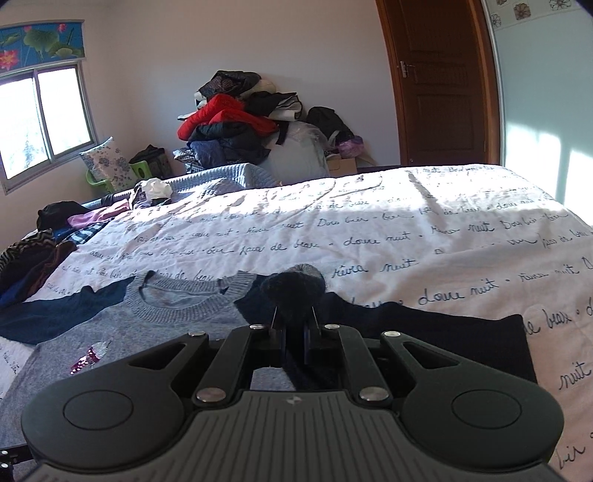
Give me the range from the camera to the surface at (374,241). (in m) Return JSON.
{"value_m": 0.364}
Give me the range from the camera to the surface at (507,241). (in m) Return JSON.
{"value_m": 0.283}
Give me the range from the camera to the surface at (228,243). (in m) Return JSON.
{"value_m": 0.450}
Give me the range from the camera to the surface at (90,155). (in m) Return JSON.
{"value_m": 1.796}
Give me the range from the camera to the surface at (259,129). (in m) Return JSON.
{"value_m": 1.777}
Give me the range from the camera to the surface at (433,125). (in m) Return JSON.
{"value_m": 1.980}
